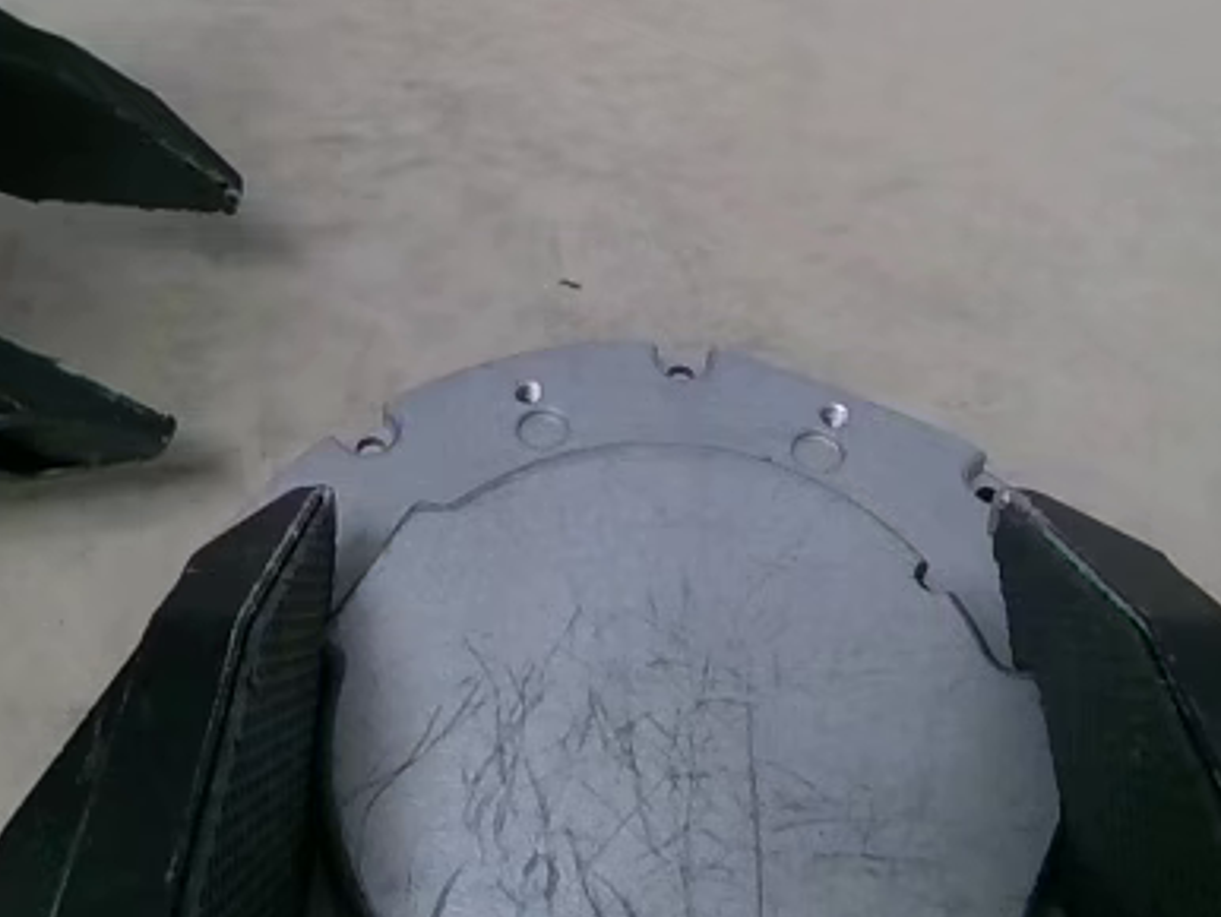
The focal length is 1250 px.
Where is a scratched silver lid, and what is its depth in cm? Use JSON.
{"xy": [694, 795], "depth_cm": 9.0}
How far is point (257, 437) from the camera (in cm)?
15.0
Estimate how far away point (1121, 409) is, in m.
0.156
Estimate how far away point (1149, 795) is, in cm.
7.6
